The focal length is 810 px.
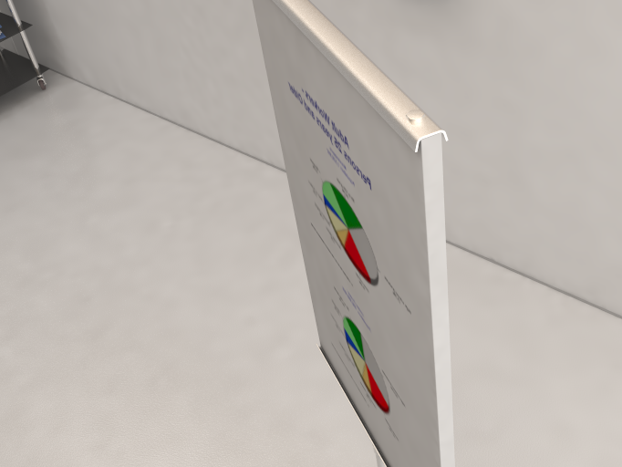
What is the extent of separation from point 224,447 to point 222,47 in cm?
206

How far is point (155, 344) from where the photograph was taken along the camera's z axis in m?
3.62

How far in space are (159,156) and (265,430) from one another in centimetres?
207

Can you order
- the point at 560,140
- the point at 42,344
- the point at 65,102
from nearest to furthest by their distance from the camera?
the point at 560,140 → the point at 42,344 → the point at 65,102

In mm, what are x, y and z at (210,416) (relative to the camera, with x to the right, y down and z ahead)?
(-404, 734, 3286)

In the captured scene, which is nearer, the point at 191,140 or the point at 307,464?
the point at 307,464

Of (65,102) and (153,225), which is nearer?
(153,225)

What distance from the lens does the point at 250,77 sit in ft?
13.6

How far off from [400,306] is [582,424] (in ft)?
6.65

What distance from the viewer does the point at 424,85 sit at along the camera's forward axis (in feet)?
11.0

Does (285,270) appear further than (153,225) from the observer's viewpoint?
No

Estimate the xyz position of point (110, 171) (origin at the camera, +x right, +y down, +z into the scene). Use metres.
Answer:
(-1.15, -0.35, 4.67)

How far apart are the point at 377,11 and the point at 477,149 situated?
0.70 meters

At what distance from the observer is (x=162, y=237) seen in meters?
4.17

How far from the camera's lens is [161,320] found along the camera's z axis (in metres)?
3.72

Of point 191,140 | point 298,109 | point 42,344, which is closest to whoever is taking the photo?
point 298,109

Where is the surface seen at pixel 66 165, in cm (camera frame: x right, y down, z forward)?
(-143, -40, 478)

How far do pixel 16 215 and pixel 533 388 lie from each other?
289 centimetres

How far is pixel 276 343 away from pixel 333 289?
1849mm

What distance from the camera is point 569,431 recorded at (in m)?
3.00

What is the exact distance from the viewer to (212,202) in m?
4.33

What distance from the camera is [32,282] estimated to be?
13.3 ft

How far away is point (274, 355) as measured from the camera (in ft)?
11.4
